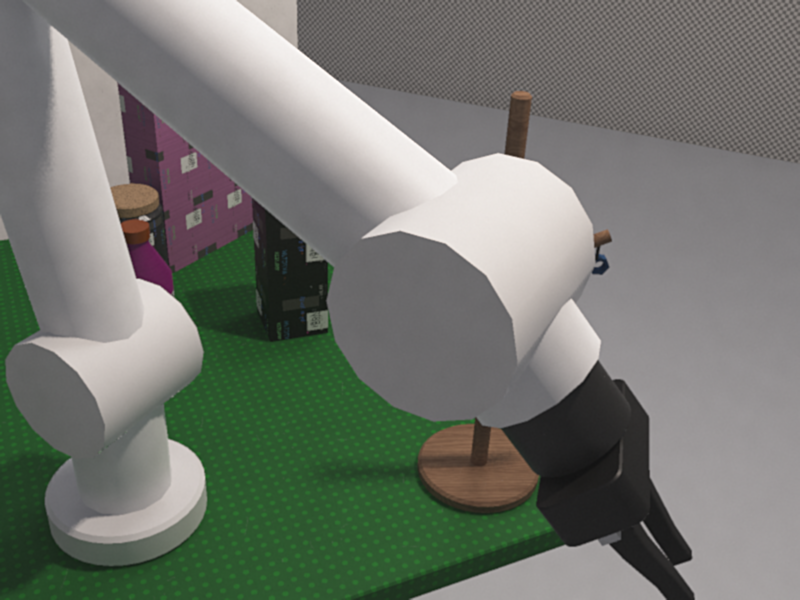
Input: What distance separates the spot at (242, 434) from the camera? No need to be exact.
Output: It's roughly 930 mm from the lens.
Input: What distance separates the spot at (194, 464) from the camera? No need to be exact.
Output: It's roughly 838 mm from the lens.
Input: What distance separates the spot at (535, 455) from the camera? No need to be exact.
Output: It's roughly 494 mm from the lens.
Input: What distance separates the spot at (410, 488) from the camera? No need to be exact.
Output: It's roughly 873 mm from the lens.
